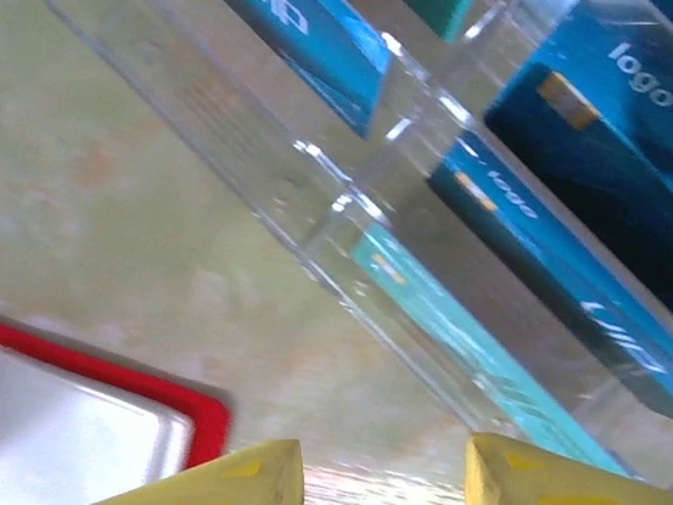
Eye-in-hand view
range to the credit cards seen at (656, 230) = 10.3cm
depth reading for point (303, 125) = 17.7cm
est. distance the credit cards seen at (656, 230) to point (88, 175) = 16.9cm
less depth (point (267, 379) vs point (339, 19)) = point (339, 19)
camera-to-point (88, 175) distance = 19.0cm
